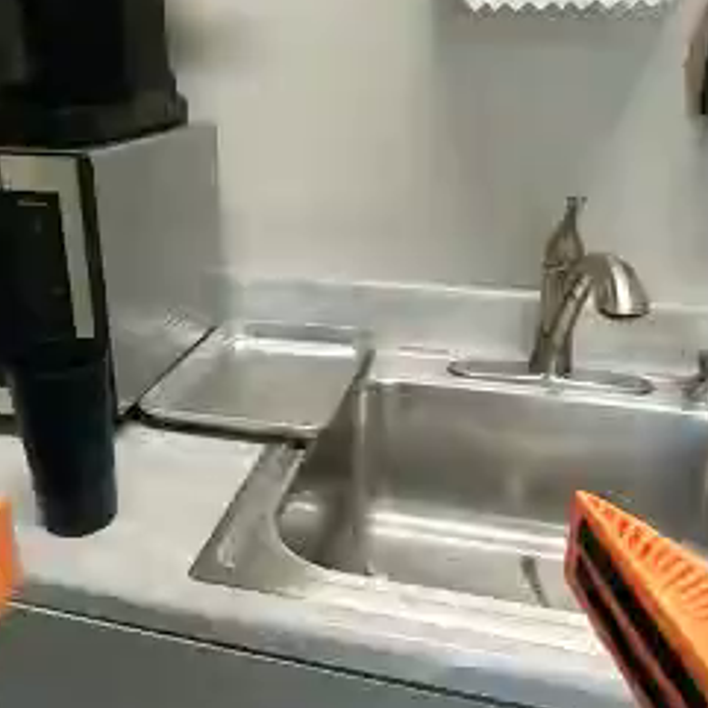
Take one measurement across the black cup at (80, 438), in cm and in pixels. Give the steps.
Actual size ≈ 7.7 cm
Endpoints: (24, 445), (115, 434)
Apparent size = sqrt((115 - 24)^2 + (445 - 434)^2) = 92 px
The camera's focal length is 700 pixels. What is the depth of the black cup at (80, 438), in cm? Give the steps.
Distance from the camera = focal length * actual size / apparent size = 700 * 7.7 / 92 = 58.6 cm
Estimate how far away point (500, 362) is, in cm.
98.1
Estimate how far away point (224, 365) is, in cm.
100.3
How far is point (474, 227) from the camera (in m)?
1.011
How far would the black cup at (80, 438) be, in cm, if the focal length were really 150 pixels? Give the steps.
Distance from the camera = focal length * actual size / apparent size = 150 * 7.7 / 92 = 12.6 cm
